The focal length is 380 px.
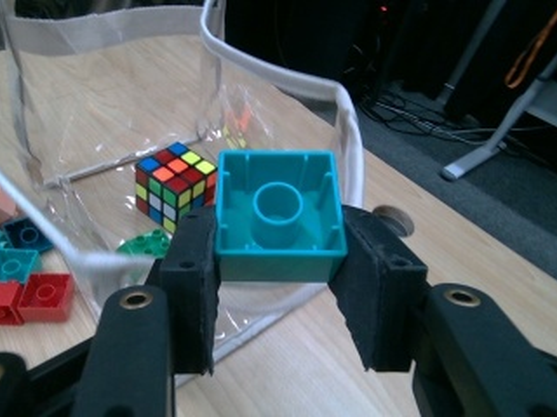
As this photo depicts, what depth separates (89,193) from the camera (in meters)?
0.370

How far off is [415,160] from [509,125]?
0.434 m

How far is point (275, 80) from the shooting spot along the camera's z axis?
21.1 centimetres

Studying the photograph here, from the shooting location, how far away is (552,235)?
5.140 feet

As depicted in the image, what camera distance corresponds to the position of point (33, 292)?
275 millimetres

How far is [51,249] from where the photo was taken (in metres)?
0.317

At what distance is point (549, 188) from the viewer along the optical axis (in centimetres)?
179.9

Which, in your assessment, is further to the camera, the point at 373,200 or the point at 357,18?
the point at 357,18

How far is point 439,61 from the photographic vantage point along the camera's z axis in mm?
2086

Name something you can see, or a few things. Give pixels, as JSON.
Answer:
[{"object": "clear plastic bag", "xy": [138, 35]}, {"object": "teal building block", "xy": [275, 216]}]

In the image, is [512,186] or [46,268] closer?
[46,268]

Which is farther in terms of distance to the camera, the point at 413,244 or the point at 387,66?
the point at 387,66

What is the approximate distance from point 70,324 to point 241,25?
5.556 feet

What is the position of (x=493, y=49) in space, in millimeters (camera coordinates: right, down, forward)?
(979, -730, 1825)

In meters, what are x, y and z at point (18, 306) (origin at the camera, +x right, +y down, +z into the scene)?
(-0.188, 0.071, 0.255)

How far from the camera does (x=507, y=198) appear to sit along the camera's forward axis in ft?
5.509

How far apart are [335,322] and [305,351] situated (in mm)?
41

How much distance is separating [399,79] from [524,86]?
655 millimetres
